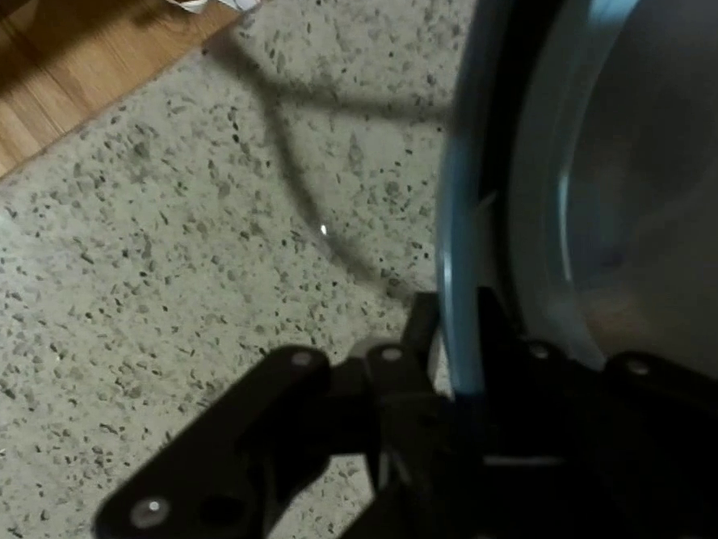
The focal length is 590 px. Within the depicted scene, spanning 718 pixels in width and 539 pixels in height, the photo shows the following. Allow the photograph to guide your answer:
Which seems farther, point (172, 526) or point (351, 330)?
point (351, 330)

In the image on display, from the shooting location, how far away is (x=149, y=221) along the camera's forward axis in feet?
0.720

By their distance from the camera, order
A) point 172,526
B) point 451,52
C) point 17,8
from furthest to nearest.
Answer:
point 17,8 > point 451,52 > point 172,526

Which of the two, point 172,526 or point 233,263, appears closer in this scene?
point 172,526

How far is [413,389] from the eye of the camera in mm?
114

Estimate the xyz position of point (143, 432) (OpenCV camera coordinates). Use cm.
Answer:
(-8.4, 6.3, 22.7)

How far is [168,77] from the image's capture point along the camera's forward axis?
0.711 feet

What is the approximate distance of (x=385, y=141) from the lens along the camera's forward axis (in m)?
0.234

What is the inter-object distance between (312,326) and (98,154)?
0.336 ft

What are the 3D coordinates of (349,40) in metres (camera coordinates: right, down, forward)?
(-0.004, -0.088, 0.228)

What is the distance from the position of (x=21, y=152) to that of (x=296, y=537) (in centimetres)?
96.7

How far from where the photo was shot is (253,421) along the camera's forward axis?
0.103 m

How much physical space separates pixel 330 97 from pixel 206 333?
103 mm

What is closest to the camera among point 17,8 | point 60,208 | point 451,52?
point 60,208

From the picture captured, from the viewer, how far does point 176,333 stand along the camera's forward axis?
226 mm

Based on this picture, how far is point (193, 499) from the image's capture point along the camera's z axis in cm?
8.5

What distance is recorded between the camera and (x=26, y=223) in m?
0.211

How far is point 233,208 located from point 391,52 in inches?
3.39

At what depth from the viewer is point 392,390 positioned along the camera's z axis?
0.115 metres

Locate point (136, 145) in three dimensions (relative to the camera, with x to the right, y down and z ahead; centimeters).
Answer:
(-8.2, -4.6, 21.6)

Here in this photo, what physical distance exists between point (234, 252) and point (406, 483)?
0.154 m

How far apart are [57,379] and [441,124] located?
17.7 centimetres
